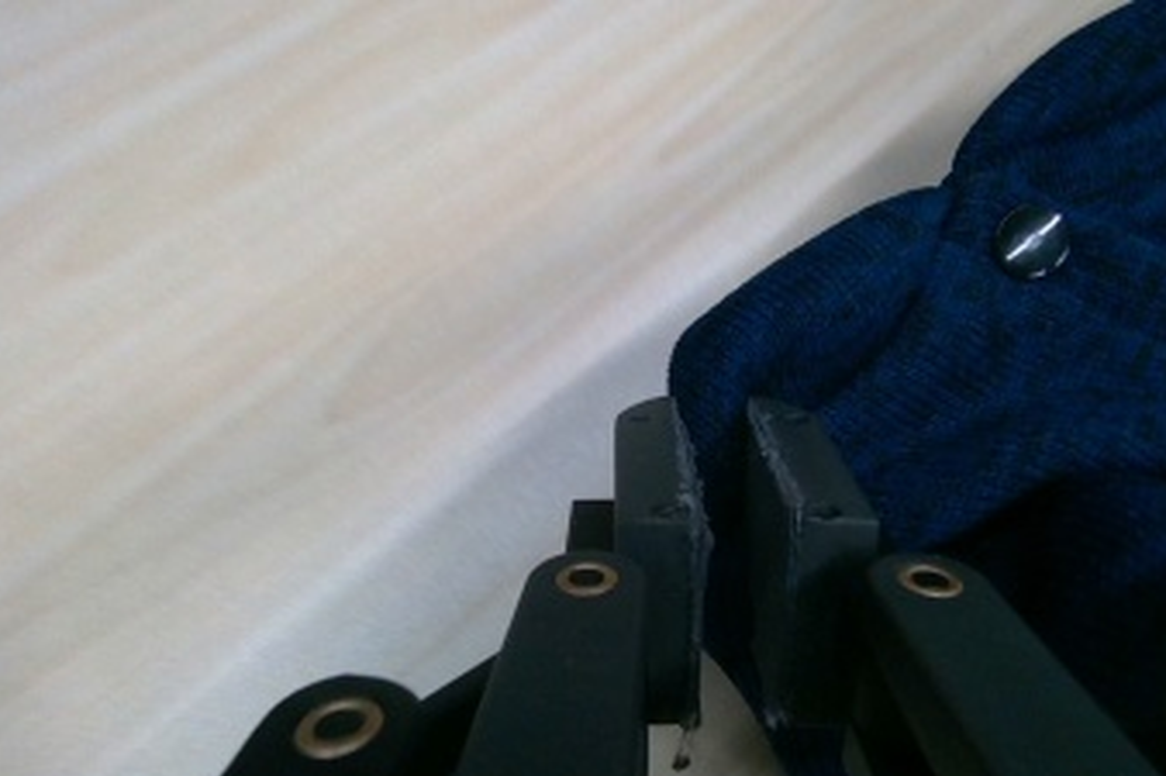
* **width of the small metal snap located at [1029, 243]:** 1.2 centimeters
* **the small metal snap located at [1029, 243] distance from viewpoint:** 11.4 centimeters
